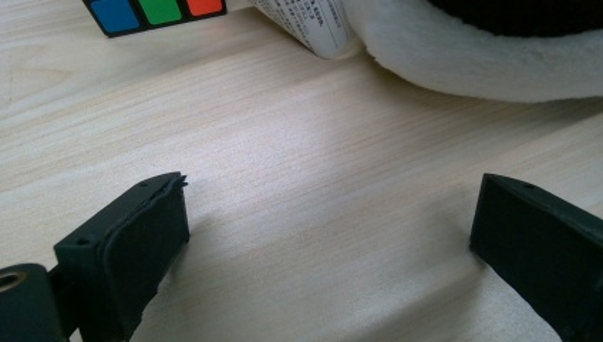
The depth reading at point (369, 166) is 11.1 centimetres.
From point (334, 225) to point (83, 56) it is 13.2 centimetres.
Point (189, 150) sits 11.4 centimetres from the camera.
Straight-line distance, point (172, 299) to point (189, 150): 5.1 centimetres.
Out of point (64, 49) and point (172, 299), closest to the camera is point (172, 299).
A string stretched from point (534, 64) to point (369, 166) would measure 5.5 centimetres.
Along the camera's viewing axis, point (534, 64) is 7.1 centimetres out.
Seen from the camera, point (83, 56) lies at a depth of 13.6 centimetres.
